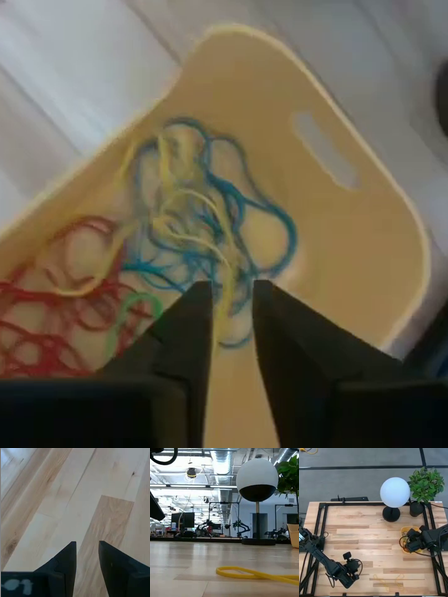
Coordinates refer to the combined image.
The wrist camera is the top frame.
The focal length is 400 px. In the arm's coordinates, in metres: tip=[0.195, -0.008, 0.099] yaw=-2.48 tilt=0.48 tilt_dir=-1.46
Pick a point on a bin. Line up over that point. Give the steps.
Bin: pixel (341, 237)
Spot straight below the gripper: (158, 271)
Offset right in the image ≈ 0.100 m
Offset up in the image ≈ 0.019 m
Image right, in the arm's axes = (cos(yaw), sin(yaw)) = (cos(-2.48), sin(-2.48)) = (-0.789, -0.614)
Image up, in the arm's axes = (-sin(yaw), cos(yaw)) = (0.614, -0.789)
Move = offset right × image right + offset up × image up = 0.100 × (-0.789, -0.614) + 0.019 × (0.614, -0.789) = (-0.067, -0.076) m
New position = tip + move = (0.195, -0.008) + (-0.067, -0.076) = (0.128, -0.084) m
Length of the move = √((-0.067)² + (-0.076)²) = 0.101 m
Lined up to begin with (within 0.02 m)? 0.101 ≥ 0.02, so no
